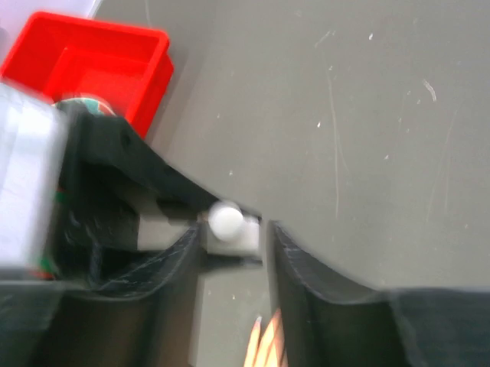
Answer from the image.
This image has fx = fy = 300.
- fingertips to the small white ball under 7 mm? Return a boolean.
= false
